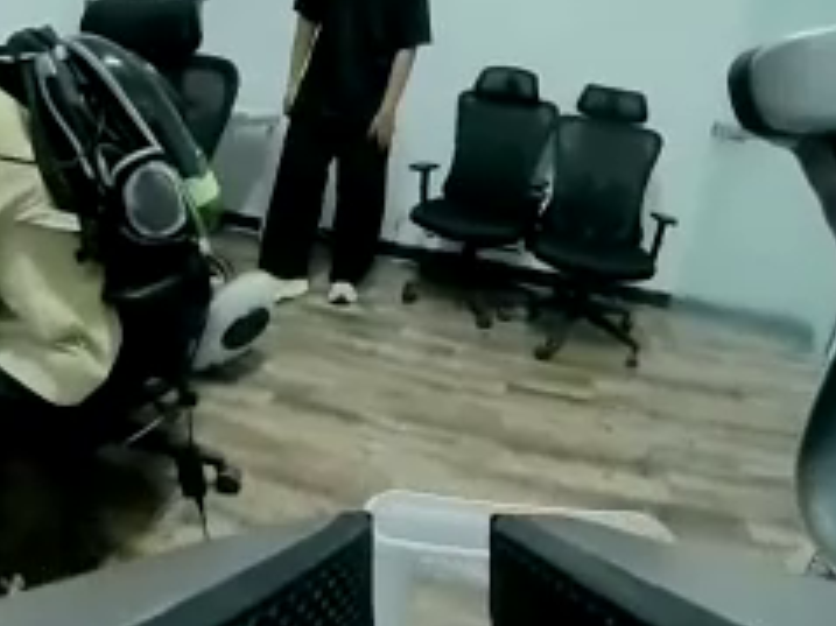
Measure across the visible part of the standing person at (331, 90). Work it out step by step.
True size ≈ 46.5 cm
Edges: (288, 84), (402, 102)
Apparent size = √((402 − 288)² + (102 − 84)²) = 115 px
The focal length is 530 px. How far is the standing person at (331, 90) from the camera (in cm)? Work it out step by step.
Depth = focal length × true size / apparent size = 530 × 46.5 / 115 = 214.3 cm
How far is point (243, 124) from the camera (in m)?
2.52
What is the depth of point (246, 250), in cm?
272.3
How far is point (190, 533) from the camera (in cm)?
102.5
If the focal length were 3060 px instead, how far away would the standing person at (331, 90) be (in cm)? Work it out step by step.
Depth = focal length × true size / apparent size = 3060 × 46.5 / 115 = 1237.3 cm
